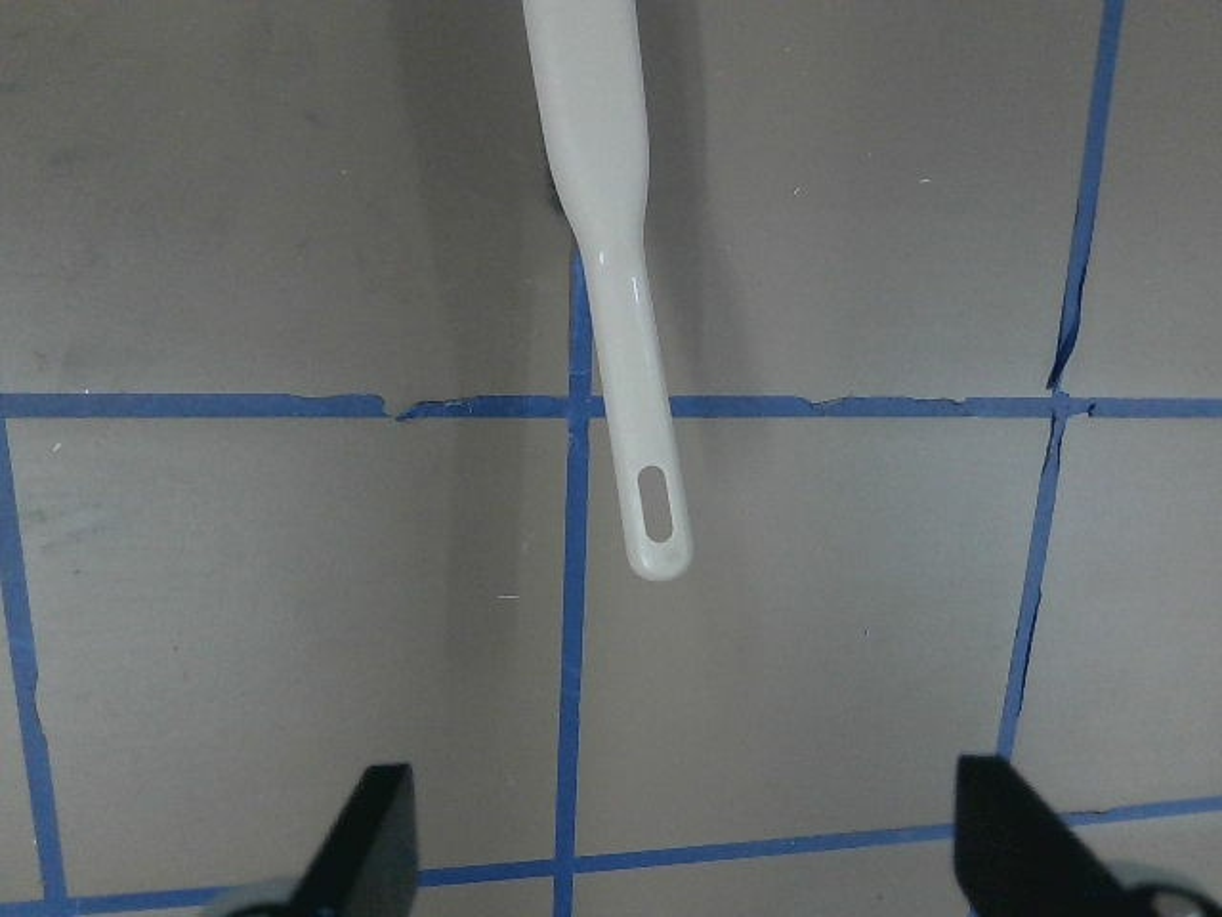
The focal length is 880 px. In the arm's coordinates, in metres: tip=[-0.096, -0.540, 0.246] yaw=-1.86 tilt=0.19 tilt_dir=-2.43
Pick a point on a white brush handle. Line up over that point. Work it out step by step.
White brush handle: at (583, 39)
Where the gripper would land: (556, 484)
Error right in the image ≈ 0.008 m
Error up in the image ≈ 0.172 m
Image right, in the arm's axes = (cos(yaw), sin(yaw)) = (cos(-1.86), sin(-1.86)) = (-0.285, -0.958)
Image up, in the arm's axes = (-sin(yaw), cos(yaw)) = (0.958, -0.285)
Move = error right * image right + error up * image up = 0.008 * (-0.285, -0.958) + 0.172 * (0.958, -0.285) = (0.162, -0.057) m
Target = tip + move = (-0.096, -0.540) + (0.162, -0.057) = (0.066, -0.597) m
Length of the move = sqrt(0.162^2 + (-0.057)^2) = 0.172 m
Lined up already (within 0.02 m)? 0.172 >= 0.02, so no
